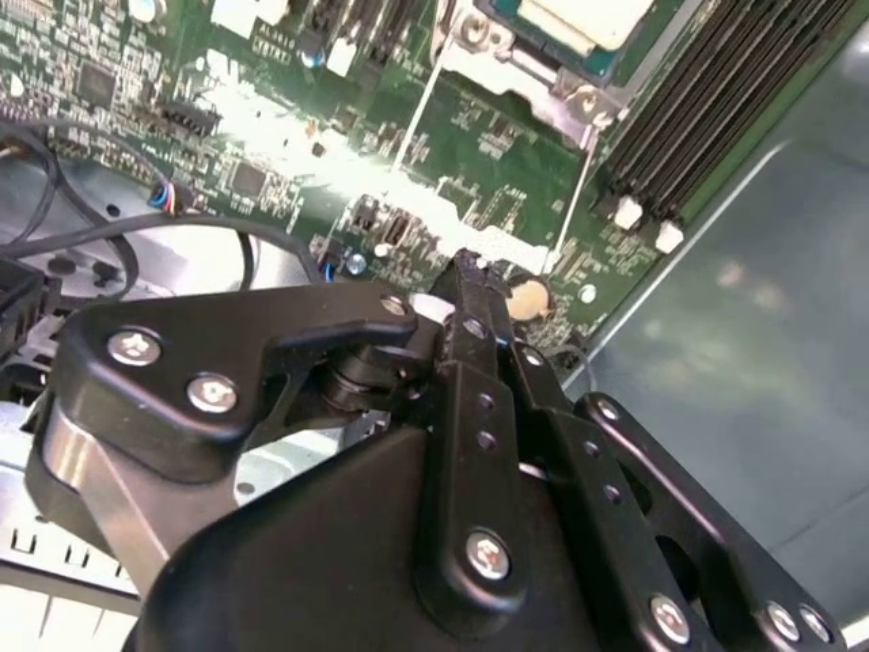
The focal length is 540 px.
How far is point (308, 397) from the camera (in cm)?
10.6
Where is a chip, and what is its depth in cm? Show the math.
Location: (98, 82)
Endpoints: (79, 79), (112, 90)
Size in pixels = sqrt((112 - 79)**2 + (90 - 79)**2) = 35 px
True size ~ 1.1 cm
Distance from the camera = focal length * true size / size in pixels = 540 * 1.1 / 35 = 17.0 cm
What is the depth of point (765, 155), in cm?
19.7
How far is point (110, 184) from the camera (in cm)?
21.8
